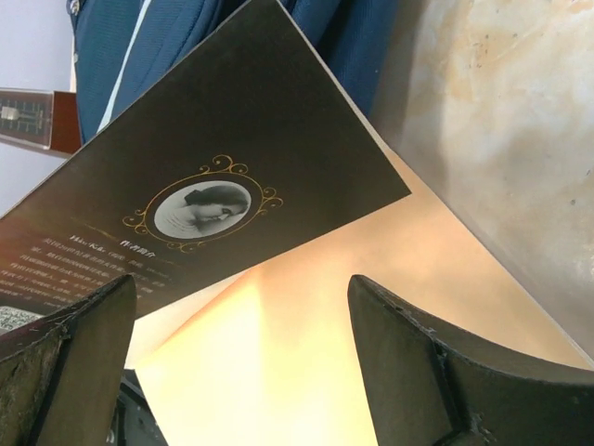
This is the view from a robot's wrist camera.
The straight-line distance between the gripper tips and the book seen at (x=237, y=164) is 2 inches.
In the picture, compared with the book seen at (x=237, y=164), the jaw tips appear lower.
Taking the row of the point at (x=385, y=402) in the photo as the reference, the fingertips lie above it.
